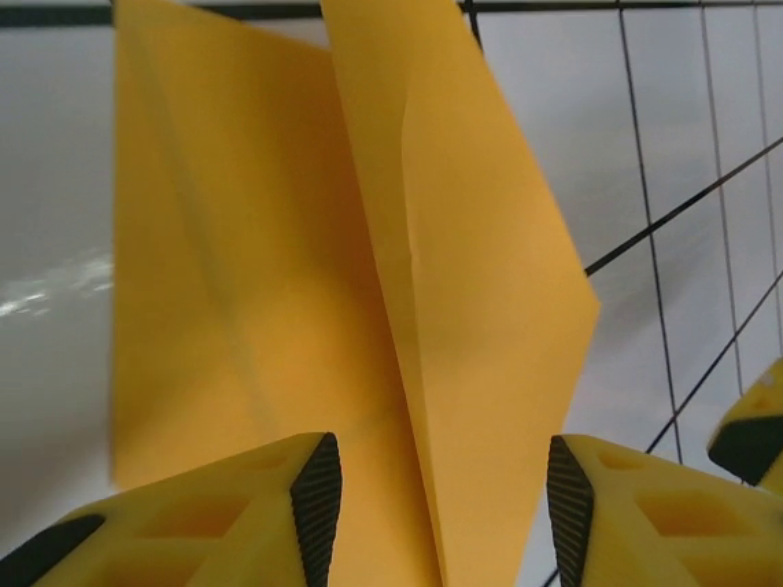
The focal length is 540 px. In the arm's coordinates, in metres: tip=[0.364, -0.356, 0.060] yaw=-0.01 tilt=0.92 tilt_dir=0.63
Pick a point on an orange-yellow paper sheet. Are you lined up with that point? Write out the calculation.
Orange-yellow paper sheet: pixel (346, 254)
Where the gripper would land if lowered vertically: (301, 413)
Offset right in the picture ≈ 0.012 m
Offset up in the picture ≈ 0.037 m
Picture right, in the arm's axes = (cos(yaw), sin(yaw)) = (cos(-0.01), sin(-0.01)) = (1.000, -0.010)
Picture up, in the arm's axes = (-sin(yaw), cos(yaw)) = (0.010, 1.000)
Move = offset right × picture right + offset up × picture up = 0.012 × (1.000, -0.010) + 0.037 × (0.010, 1.000) = (0.012, 0.037) m
Goal = tip + move = (0.364, -0.356) + (0.012, 0.037) = (0.376, -0.319) m
Distance to move = √(0.012² + 0.037²) = 0.039 m
Lined up (within 0.02 m)? 0.039 ≥ 0.02, so no
